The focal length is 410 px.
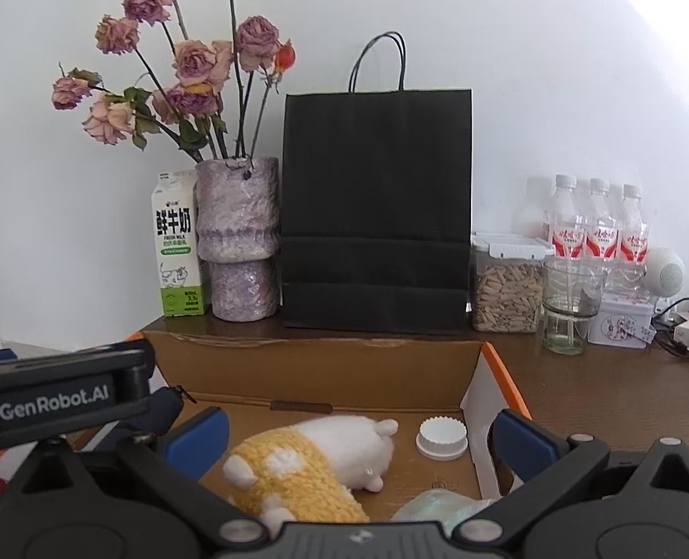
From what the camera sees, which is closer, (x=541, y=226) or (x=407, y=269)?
(x=407, y=269)

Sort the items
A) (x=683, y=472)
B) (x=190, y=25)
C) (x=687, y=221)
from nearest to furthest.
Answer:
1. (x=683, y=472)
2. (x=687, y=221)
3. (x=190, y=25)

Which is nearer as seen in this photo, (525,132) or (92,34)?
(525,132)

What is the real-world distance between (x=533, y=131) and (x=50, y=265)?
1.02 metres

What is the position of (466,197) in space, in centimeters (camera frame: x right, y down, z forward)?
(14.9, -10.3, 48.4)

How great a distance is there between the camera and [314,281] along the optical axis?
1.825 feet

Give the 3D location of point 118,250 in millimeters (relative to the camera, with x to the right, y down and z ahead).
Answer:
(-456, -67, 734)

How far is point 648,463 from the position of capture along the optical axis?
62mm

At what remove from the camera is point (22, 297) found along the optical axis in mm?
831

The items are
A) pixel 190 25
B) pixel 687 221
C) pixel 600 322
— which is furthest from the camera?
pixel 190 25

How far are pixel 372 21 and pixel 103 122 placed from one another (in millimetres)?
422

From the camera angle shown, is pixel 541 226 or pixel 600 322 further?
pixel 541 226

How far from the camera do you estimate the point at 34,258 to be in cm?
79.0

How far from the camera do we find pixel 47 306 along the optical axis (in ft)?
2.68

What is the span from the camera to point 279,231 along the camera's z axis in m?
0.60

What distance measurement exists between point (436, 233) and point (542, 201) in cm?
21.3

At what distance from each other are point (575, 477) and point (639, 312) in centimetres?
52.8

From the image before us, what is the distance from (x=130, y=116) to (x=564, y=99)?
0.64 meters

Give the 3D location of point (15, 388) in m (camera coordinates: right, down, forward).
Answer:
(-0.080, 0.024, 0.072)

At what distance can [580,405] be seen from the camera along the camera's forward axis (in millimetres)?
343

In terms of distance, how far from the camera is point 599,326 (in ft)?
1.56

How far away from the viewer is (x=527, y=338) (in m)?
0.51

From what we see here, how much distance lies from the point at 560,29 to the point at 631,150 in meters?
0.23
